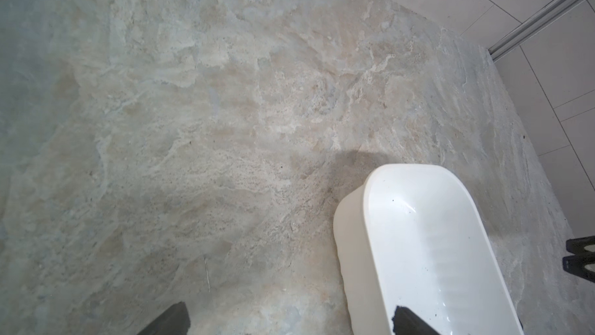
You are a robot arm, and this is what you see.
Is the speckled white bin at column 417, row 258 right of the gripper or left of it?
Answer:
Right
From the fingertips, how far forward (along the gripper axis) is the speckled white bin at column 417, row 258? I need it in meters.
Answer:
0.141 m
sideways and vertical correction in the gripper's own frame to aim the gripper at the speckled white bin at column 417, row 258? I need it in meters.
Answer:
0.152 m to the right / 0.121 m down
